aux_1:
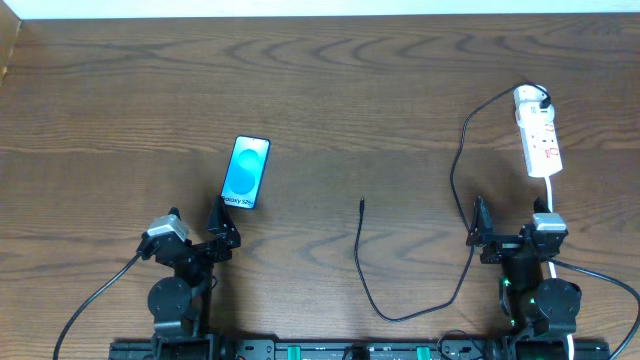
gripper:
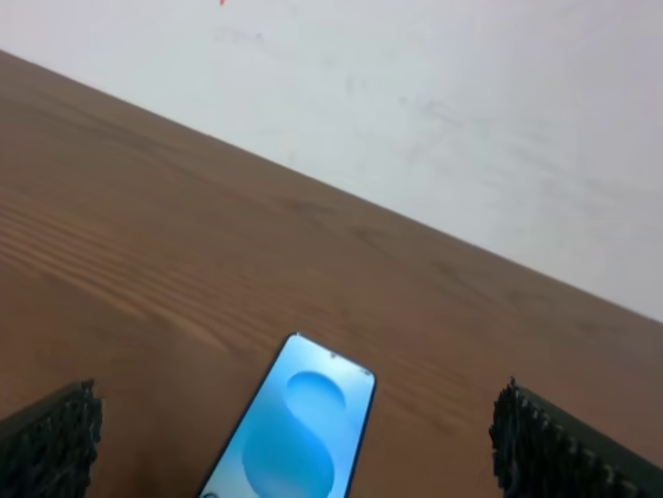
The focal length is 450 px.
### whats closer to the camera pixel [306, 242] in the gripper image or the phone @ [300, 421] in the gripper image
phone @ [300, 421] in the gripper image

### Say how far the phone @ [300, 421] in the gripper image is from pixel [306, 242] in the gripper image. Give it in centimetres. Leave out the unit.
22.4

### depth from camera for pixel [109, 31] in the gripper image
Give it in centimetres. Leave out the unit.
53.7

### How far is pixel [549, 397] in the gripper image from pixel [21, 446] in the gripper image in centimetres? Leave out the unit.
44.6

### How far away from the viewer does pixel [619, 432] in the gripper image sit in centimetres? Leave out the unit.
42.4

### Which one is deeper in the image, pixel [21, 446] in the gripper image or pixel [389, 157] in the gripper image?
pixel [389, 157] in the gripper image

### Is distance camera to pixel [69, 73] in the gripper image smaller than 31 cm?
No

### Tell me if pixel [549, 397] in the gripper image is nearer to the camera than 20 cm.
No

